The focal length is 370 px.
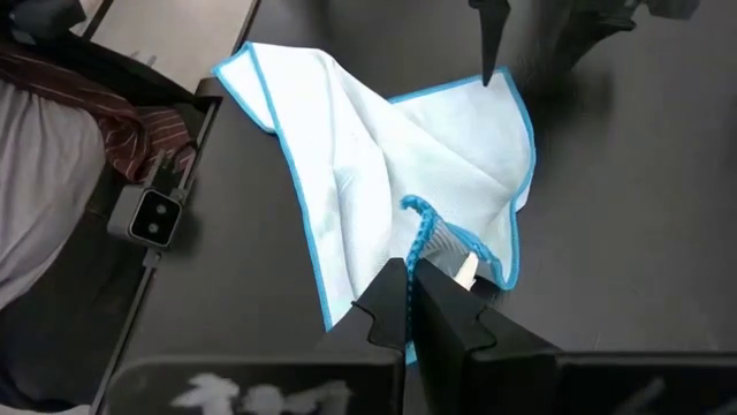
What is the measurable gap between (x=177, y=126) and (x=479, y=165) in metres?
0.60

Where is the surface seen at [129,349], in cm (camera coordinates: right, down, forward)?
(-20.3, 11.9, 31.4)

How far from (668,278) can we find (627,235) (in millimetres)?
38

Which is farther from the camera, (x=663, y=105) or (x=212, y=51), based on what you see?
(x=212, y=51)

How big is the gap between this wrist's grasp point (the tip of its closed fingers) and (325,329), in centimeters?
20.1

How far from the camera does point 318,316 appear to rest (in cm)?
29.5

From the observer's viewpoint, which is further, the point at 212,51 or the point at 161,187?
the point at 212,51

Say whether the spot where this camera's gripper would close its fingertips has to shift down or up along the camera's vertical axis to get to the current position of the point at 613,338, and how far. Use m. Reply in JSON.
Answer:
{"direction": "down", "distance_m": 0.070}

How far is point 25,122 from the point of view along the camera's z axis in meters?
0.57

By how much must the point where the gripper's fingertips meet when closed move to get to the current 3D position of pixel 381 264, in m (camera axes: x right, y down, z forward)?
(0.000, 0.026, 0.190)

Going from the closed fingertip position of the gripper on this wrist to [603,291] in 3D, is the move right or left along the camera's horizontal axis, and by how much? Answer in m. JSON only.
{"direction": "right", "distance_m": 0.158}

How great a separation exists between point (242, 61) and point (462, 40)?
0.23 meters

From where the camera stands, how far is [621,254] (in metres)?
0.27

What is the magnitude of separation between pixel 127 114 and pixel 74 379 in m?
0.43

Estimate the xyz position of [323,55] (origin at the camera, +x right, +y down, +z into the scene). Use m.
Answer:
(-0.045, -0.152, 0.368)

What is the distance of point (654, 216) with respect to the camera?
277mm

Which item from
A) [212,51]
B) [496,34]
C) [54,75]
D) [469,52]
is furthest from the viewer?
[212,51]

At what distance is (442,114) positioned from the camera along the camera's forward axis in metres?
0.34

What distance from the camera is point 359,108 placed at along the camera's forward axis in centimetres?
34.4

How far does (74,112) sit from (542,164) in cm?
73.3

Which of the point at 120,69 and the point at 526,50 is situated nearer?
the point at 526,50

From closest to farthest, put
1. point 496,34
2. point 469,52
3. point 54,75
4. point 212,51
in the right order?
1. point 496,34
2. point 469,52
3. point 54,75
4. point 212,51

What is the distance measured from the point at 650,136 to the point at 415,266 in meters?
0.31

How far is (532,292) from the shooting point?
0.27 metres

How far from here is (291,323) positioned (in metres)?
0.30

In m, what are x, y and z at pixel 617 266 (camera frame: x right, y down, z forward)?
(0.182, 0.042, 0.269)

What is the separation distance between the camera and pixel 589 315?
0.854ft
